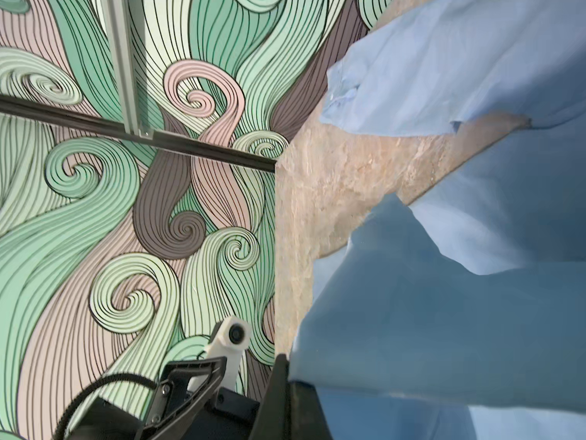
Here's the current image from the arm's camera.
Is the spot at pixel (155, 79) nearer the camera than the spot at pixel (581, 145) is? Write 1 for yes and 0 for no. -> 0
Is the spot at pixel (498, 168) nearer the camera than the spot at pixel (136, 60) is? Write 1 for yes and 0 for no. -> 1
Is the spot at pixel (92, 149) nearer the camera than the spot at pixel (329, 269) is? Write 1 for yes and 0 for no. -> 0
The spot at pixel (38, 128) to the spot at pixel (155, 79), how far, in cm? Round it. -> 32
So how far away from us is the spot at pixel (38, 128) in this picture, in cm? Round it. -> 61
